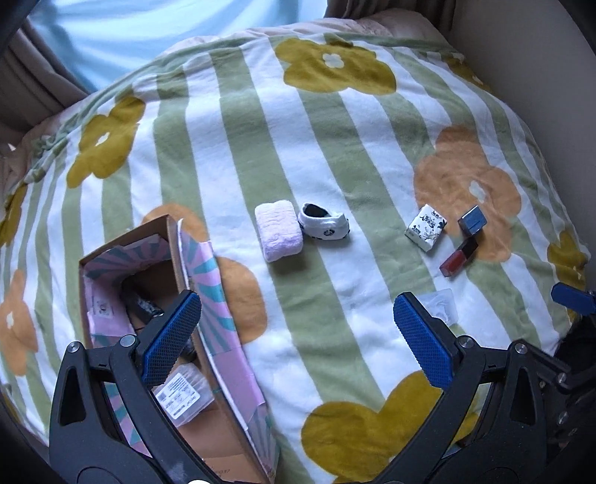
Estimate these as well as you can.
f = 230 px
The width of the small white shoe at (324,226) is 4 centimetres.
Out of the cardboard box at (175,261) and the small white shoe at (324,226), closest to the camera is the cardboard box.
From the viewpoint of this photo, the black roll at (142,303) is 25 centimetres away.
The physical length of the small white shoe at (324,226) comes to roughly 7 centimetres.
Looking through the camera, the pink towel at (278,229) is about 28 centimetres away.
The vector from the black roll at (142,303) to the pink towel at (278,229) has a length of 21 centimetres.
